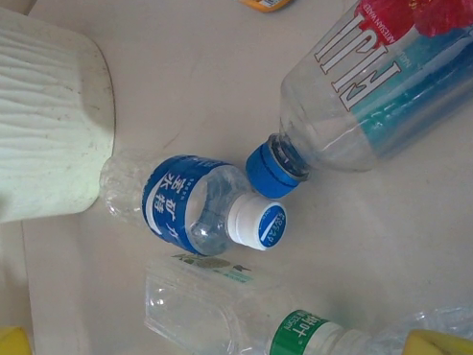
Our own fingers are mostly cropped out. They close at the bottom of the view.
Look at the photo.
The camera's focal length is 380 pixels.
how much to move the arm left or right and up or down so it lines up with the blue-labelled bottle seen at [416, 46]
Report lengths in centimetres. 7.2 centimeters right and 6.5 centimeters up.
Is the green label seen at [296, 329] less than 7.1 centimeters away from the gripper tips or not? no
Along the gripper's axis, how far is the blue-labelled bottle seen at [416, 46] ahead of the jaws, in centimetres? Still 8.0 centimeters.
